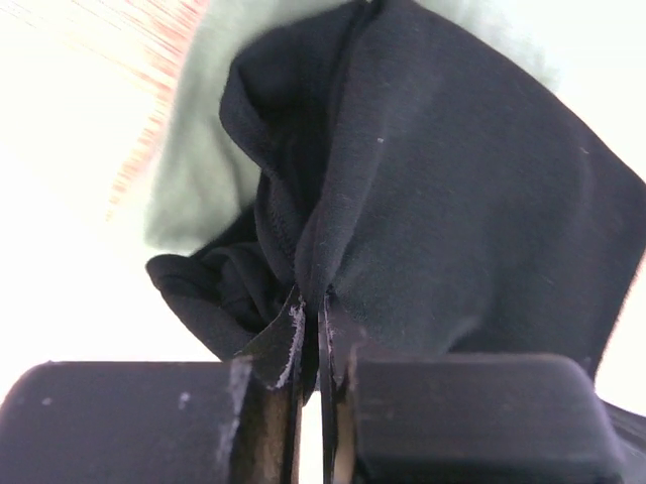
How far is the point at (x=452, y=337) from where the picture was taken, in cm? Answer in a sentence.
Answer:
The point at (x=452, y=337) has a depth from the camera of 20 centimetres.
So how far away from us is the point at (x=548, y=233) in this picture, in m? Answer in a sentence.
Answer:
The point at (x=548, y=233) lies at roughly 0.20 metres from the camera.
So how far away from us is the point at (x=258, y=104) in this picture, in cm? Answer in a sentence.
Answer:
From where the picture was taken, the point at (x=258, y=104) is about 17 centimetres away.
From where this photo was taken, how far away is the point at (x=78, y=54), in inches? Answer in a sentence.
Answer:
Along the camera's viewing axis, the point at (x=78, y=54) is 6 inches out.
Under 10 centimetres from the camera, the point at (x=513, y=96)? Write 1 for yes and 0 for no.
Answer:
0
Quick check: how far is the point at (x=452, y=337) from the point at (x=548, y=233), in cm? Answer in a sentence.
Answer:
The distance of the point at (x=452, y=337) from the point at (x=548, y=233) is about 7 centimetres.
